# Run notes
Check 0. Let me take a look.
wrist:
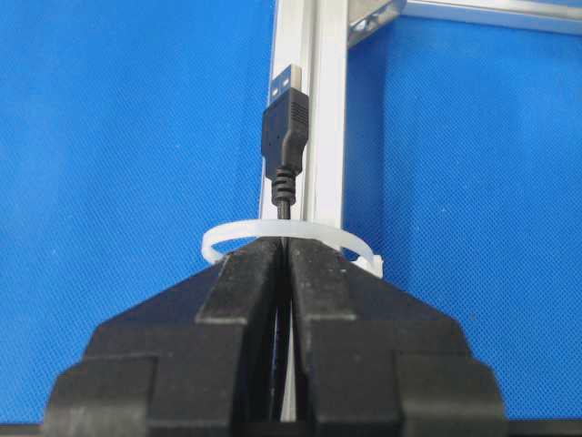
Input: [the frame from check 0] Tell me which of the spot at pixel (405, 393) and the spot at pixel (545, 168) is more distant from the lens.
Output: the spot at pixel (545, 168)
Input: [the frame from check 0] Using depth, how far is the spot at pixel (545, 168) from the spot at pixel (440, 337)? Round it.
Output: 20cm
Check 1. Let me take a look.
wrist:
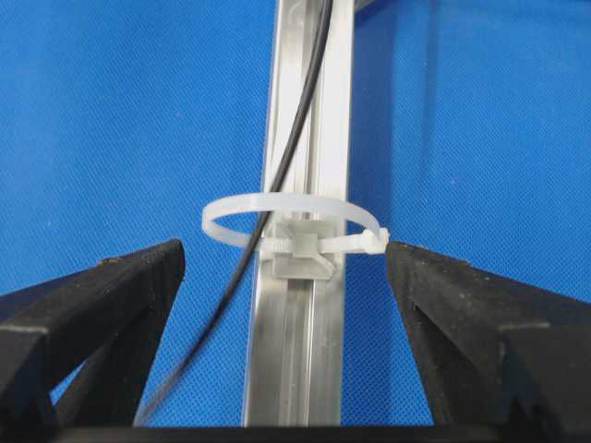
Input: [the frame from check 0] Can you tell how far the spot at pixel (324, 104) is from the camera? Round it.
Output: 23cm
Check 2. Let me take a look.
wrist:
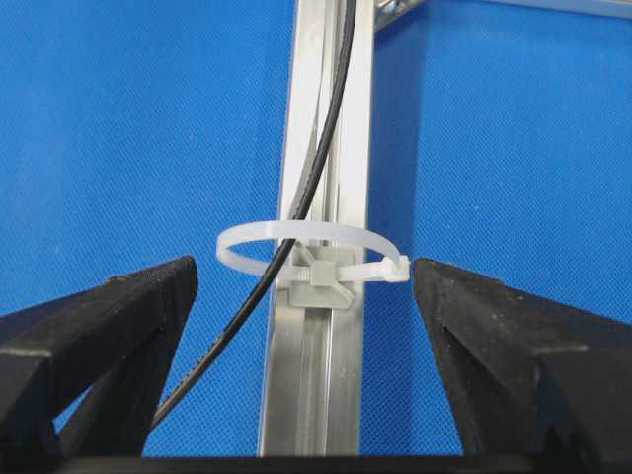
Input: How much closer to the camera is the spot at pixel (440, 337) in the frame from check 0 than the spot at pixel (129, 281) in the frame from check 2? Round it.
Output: 4cm
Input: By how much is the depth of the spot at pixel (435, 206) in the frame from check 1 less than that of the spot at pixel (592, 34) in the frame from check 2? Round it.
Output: 4cm
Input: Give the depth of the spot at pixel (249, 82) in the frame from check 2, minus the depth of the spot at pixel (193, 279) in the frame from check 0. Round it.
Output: 15cm
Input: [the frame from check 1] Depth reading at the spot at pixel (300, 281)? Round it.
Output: 20cm
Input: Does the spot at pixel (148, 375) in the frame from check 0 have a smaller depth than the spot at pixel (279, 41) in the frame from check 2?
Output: yes
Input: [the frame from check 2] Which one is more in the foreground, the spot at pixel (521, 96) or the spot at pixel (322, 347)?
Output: the spot at pixel (322, 347)
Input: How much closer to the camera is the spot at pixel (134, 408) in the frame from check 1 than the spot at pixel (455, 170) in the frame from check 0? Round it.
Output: 13cm
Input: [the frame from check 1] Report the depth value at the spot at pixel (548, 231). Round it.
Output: 24cm
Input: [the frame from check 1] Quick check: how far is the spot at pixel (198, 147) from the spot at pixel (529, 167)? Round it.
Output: 14cm
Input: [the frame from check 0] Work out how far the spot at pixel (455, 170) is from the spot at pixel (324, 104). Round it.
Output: 7cm
